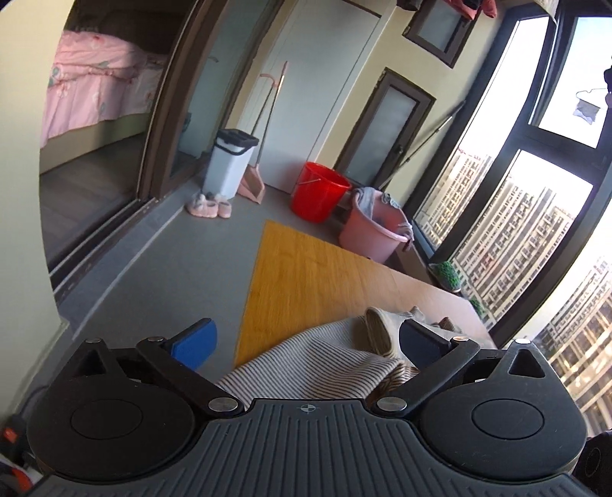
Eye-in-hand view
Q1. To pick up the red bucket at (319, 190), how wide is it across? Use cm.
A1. 30.4 cm

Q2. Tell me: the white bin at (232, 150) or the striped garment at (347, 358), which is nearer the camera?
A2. the striped garment

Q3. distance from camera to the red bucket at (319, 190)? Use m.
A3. 1.797 m

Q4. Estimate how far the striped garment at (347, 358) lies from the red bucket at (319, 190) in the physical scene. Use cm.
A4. 159.2 cm

